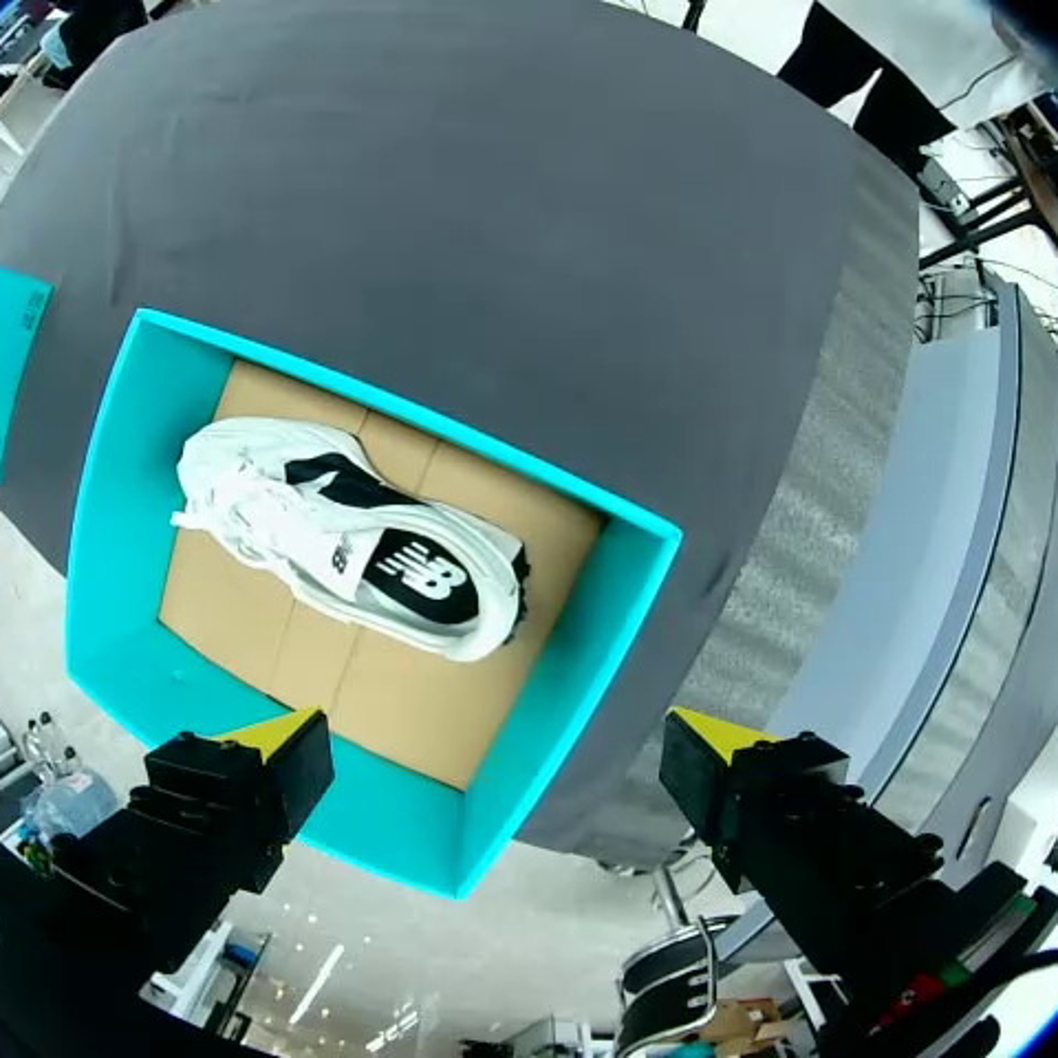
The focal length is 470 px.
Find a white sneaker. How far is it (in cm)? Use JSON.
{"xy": [289, 494], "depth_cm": 26.7}
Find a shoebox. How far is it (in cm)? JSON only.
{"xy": [186, 640], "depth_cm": 38.2}
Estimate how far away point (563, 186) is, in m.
0.33
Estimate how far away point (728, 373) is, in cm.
34.7
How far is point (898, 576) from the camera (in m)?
0.37
